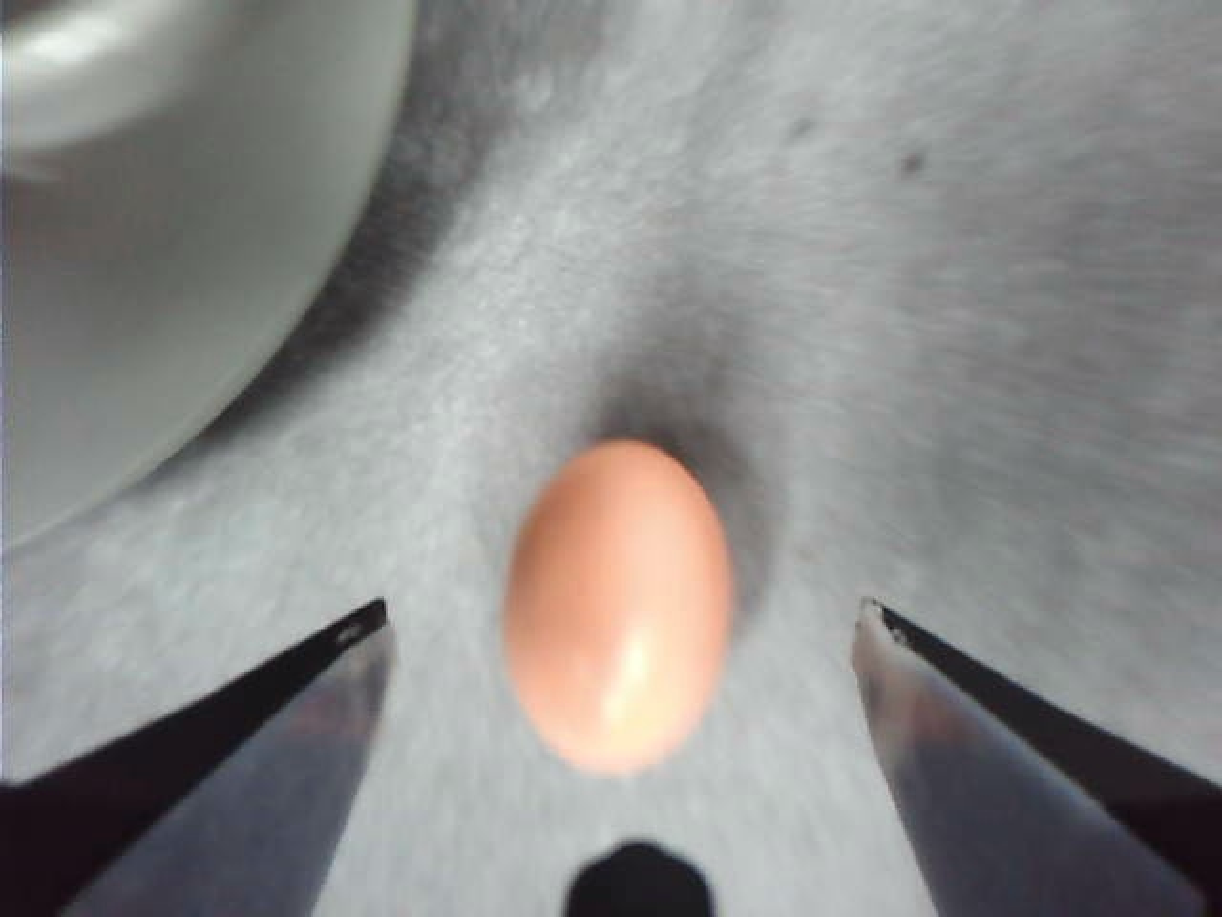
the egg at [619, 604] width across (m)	0.043
